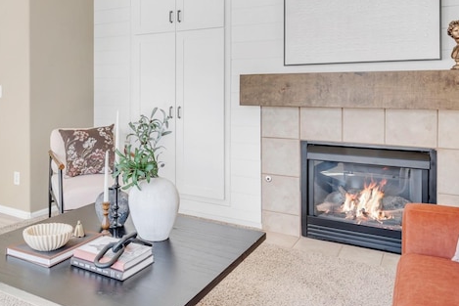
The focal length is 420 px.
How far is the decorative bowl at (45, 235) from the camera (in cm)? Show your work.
Edge pixels: (22, 236), (72, 236)
Actual size: about 19.0 cm
Size in the image = 72 - 22 = 50 px
Depth = focal length * actual size / size in the image = 420 * 19.0 / 50 = 159.6 cm
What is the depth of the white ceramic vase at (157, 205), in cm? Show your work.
Edge pixels: (153, 177), (153, 242)
Actual size: about 26.8 cm
Size in the image = 242 - 177 = 65 px
Depth = focal length * actual size / size in the image = 420 * 26.8 / 65 = 173.2 cm
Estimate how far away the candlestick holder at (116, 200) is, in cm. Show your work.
Edge pixels: (115, 177), (118, 227)
Actual size: about 23.2 cm
Size in the image = sqrt((118 - 115)^2 + (227 - 177)^2) = 50 px
Depth = focal length * actual size / size in the image = 420 * 23.2 / 50 = 194.9 cm
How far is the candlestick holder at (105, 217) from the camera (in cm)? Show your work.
Edge pixels: (106, 201), (104, 234)
Actual size: about 14.4 cm
Size in the image = sqrt((106 - 104)^2 + (234 - 201)^2) = 33 px
Depth = focal length * actual size / size in the image = 420 * 14.4 / 33 = 183.3 cm
